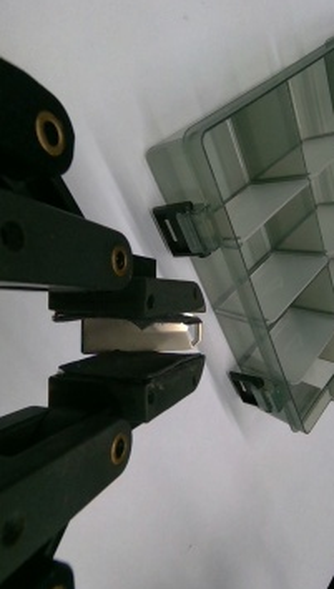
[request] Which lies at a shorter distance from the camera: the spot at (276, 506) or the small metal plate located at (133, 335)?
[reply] The small metal plate located at (133, 335).
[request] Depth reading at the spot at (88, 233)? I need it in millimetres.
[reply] 65 millimeters.
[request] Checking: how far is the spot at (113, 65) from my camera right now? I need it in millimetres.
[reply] 159 millimeters.
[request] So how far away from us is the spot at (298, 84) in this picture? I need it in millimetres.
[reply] 230 millimeters.
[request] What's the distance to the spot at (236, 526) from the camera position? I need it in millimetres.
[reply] 269 millimeters.
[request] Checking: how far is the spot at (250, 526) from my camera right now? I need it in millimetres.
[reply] 280 millimeters.
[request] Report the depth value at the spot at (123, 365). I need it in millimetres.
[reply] 85 millimeters.
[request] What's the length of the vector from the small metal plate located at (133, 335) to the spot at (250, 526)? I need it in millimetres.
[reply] 267 millimeters.
